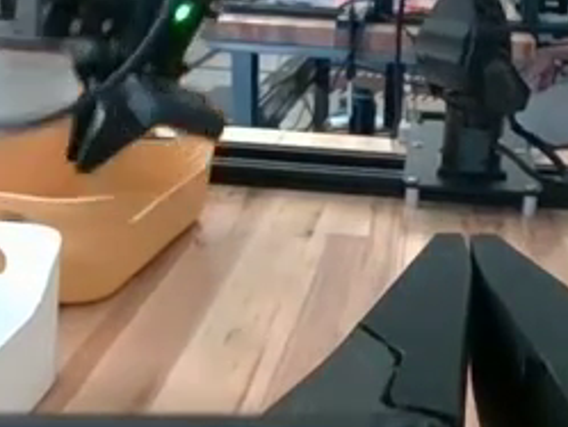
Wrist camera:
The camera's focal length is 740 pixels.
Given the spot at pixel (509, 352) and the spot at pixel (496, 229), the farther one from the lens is the spot at pixel (496, 229).
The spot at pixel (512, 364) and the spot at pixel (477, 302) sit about 1.0 cm from each other.
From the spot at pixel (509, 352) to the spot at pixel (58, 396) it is 38.6 cm.
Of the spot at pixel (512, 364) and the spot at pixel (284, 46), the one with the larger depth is the spot at pixel (284, 46).
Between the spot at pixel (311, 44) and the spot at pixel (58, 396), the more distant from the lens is the spot at pixel (311, 44).
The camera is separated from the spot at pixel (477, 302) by 8.4 cm.
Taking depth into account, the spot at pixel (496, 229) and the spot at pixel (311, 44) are 115.1 cm apart.
